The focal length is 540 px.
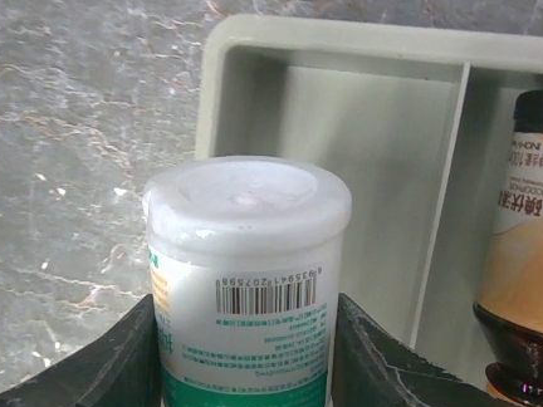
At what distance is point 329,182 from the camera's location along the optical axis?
123 mm

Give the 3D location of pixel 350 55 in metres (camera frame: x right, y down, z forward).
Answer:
(0.021, -0.040, 0.153)

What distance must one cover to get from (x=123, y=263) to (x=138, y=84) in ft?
0.225

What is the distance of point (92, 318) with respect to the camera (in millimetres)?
218

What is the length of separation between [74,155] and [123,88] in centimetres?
3.4

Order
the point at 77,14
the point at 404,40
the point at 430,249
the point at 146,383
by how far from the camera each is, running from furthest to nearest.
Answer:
the point at 77,14
the point at 430,249
the point at 404,40
the point at 146,383

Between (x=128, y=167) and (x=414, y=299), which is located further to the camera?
(x=128, y=167)

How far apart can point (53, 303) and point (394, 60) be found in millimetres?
165

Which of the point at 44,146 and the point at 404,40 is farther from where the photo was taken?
the point at 44,146

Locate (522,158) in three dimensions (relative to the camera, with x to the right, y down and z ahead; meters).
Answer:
(0.064, -0.011, 0.141)

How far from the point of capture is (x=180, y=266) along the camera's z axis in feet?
0.350

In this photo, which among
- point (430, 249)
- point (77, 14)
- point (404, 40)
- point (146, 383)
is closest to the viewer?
point (146, 383)

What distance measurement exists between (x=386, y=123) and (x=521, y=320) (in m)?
0.075

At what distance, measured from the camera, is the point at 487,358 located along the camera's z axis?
0.180 metres

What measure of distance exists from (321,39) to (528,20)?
0.067 metres

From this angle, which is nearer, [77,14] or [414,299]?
[414,299]

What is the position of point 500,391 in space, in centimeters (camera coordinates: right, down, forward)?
(6.4, 5.3, 15.1)

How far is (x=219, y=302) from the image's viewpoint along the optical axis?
10.6 cm

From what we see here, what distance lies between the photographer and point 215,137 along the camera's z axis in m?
0.163

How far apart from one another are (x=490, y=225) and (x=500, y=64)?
2.24 inches

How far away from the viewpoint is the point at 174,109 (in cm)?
20.0

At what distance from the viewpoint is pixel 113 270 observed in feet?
0.700

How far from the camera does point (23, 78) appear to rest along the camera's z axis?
214mm
